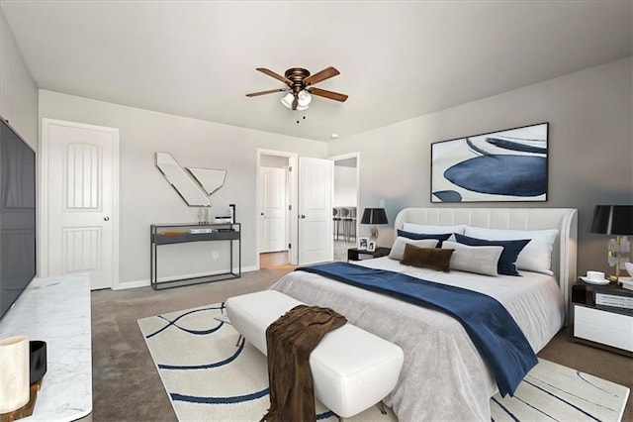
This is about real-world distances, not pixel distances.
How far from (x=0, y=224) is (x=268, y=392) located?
1.67 m

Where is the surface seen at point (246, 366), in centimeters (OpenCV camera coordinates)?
(-51, 114, 226)

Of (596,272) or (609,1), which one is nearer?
(609,1)

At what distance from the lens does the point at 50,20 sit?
234cm

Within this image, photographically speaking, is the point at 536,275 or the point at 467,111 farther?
the point at 467,111

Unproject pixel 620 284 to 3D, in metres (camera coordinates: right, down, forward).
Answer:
(2.53, 0.61, 2.55)

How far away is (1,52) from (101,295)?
287 centimetres

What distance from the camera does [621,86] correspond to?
288 cm

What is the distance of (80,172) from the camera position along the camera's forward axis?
402cm

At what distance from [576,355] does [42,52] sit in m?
5.28

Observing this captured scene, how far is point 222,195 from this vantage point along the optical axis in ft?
16.9

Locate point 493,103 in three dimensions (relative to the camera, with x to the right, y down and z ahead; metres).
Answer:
(2.17, -1.32, 3.78)

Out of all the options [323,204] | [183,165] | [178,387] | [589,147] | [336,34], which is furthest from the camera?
[323,204]

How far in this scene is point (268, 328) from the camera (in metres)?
1.92

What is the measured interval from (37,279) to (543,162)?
487 centimetres

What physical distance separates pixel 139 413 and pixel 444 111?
15.0ft

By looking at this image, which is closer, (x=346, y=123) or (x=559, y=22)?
(x=559, y=22)

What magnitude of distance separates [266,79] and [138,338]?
2793 millimetres

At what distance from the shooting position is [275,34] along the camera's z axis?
2.47 m

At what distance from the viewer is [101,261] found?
417 centimetres

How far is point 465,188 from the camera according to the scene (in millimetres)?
4027

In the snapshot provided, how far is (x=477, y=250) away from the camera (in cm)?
290

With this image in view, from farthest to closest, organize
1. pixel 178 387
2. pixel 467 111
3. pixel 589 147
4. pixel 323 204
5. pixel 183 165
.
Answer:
pixel 323 204, pixel 183 165, pixel 467 111, pixel 589 147, pixel 178 387
